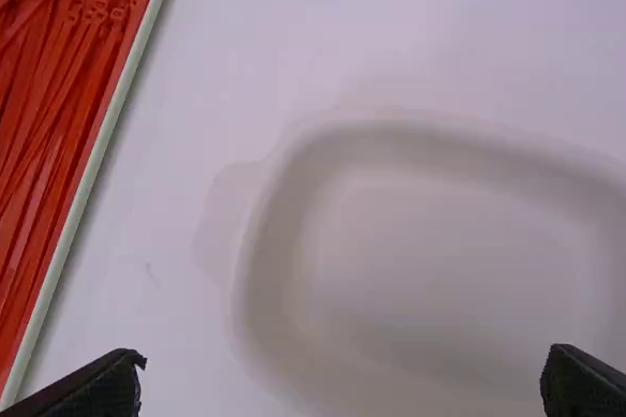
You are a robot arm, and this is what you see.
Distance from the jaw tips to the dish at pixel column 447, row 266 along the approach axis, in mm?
117 millimetres

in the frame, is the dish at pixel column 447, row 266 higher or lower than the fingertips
higher

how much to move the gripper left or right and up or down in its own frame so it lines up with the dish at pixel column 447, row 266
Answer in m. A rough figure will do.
0.05 metres to the right; 0.05 metres down

